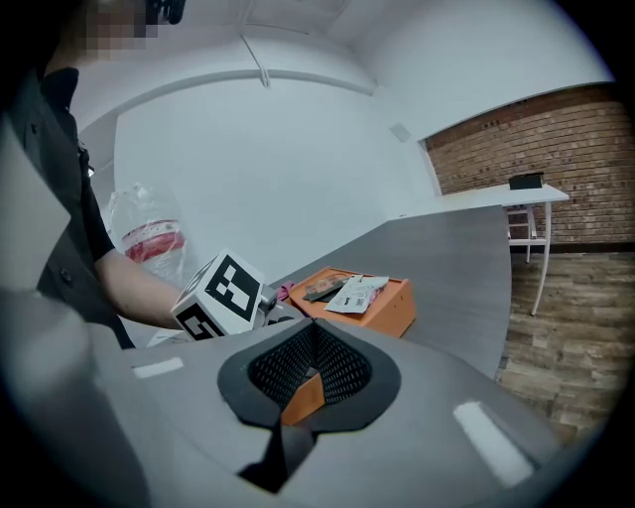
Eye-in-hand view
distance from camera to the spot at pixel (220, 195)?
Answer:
0.596 metres
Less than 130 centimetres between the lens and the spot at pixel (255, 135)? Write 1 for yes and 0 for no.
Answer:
1
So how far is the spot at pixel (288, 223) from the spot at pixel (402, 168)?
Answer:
1.206 metres
